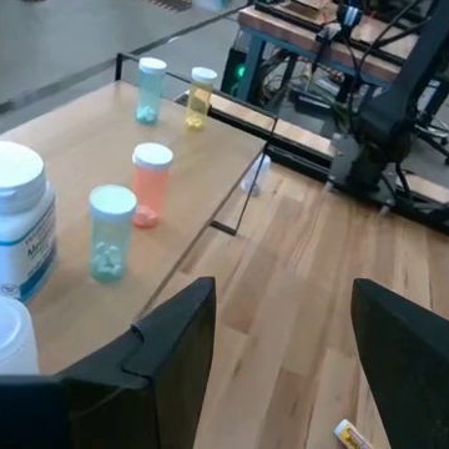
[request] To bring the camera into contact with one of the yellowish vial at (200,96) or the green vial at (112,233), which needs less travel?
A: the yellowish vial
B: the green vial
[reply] B
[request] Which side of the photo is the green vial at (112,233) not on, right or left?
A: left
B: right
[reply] B
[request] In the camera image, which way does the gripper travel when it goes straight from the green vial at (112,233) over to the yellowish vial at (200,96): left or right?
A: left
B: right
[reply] B
